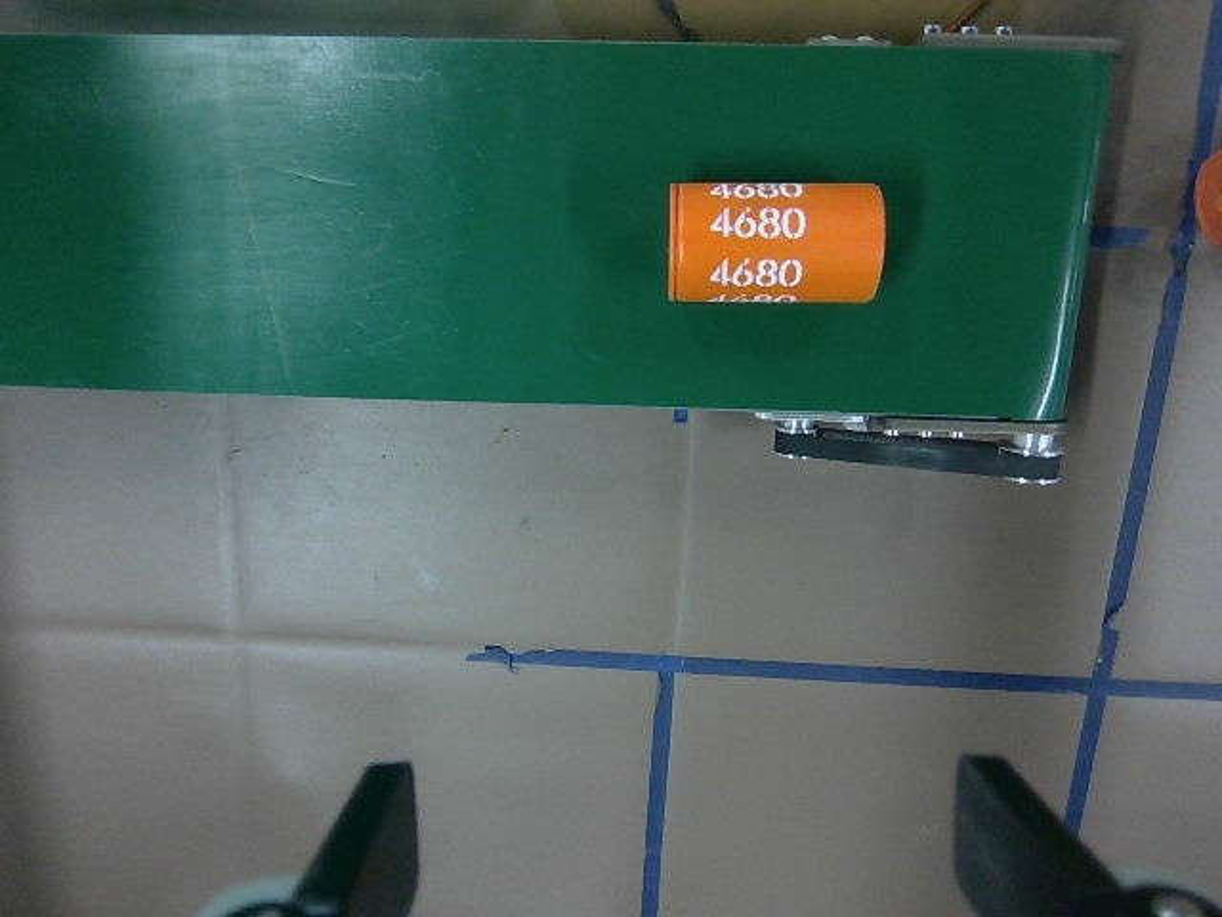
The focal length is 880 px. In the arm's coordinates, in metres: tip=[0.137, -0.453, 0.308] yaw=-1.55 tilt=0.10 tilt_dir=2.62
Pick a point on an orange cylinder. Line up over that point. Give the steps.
Orange cylinder: pixel (749, 239)
Spot straight below the gripper: (670, 462)
Error right in the picture: about 0.030 m
Error up in the picture: about 0.107 m
Picture right, in the arm's axes = (cos(yaw), sin(yaw)) = (cos(-1.55), sin(-1.55)) = (0.021, -1.000)
Picture up, in the arm's axes = (-sin(yaw), cos(yaw)) = (1.000, 0.021)
Move = error right * picture right + error up * picture up = 0.030 * (0.021, -1.000) + 0.107 * (1.000, 0.021) = (0.108, -0.028) m
Target = tip + move = (0.137, -0.453) + (0.108, -0.028) = (0.245, -0.481) m
Distance to move = sqrt(0.108^2 + (-0.028)^2) = 0.112 m
Already lined up (within 0.02 m)? 0.112 >= 0.02, so no
